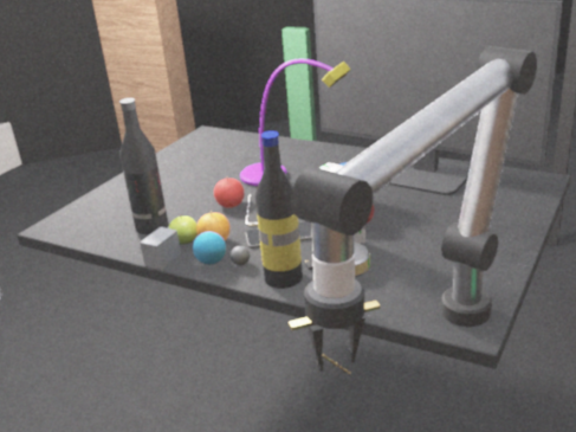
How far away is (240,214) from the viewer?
1595mm

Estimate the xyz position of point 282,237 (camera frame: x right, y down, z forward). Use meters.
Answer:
(-0.011, 0.039, 1.256)

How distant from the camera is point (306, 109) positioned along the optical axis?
2.834m

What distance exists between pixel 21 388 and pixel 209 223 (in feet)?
4.634

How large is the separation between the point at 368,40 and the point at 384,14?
78 mm

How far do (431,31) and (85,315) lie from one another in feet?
6.305

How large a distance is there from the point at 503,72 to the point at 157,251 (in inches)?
29.57

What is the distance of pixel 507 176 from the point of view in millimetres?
1662

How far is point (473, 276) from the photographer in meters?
1.126

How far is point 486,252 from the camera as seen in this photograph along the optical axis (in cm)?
109.7

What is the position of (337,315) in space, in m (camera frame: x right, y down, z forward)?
(0.060, 0.119, 0.815)

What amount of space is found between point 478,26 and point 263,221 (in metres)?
0.657

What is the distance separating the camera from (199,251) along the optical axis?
1.372 metres

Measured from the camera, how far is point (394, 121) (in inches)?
66.16

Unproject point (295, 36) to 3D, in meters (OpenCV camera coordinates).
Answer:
(0.028, -0.714, 2.708)

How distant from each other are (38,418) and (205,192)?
1139 millimetres

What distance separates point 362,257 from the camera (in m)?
1.319

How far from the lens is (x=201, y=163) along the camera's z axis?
1.881 m
